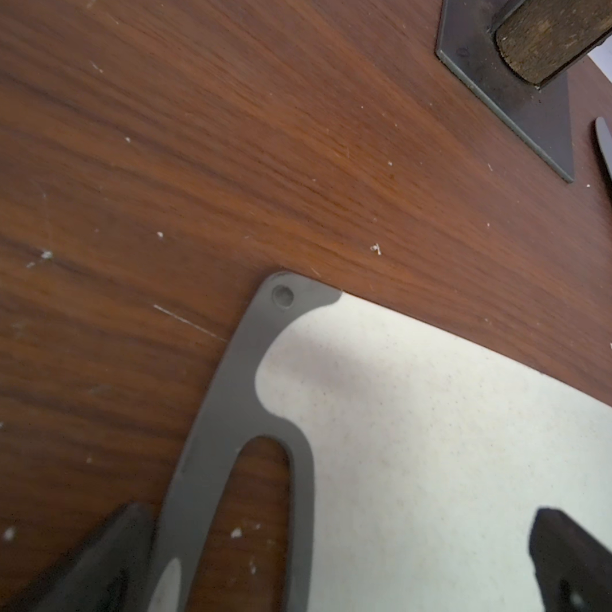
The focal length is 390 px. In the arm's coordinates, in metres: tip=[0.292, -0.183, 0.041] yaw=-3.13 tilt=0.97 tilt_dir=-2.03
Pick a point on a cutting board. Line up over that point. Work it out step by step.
Cutting board: pixel (429, 436)
Spot straight below the gripper: (291, 499)
Offset right in the picture ≈ 0.059 m
Offset up in the picture ≈ 0.017 m
Picture right, in the arm's axes = (cos(yaw), sin(yaw)) = (cos(-3.13), sin(-3.13)) = (-1.000, -0.012)
Picture up, in the arm's axes = (-sin(yaw), cos(yaw)) = (0.012, -1.000)
Move = offset right × picture right + offset up × picture up = 0.059 × (-1.000, -0.012) + 0.017 × (0.012, -1.000) = (-0.059, -0.018) m
Goal = tip + move = (0.292, -0.183) + (-0.059, -0.018) = (0.233, -0.201) m
Distance to move = √((-0.059)² + (-0.018)²) = 0.062 m
Lined up to begin with (within 0.02 m)? 0.062 ≥ 0.02, so no
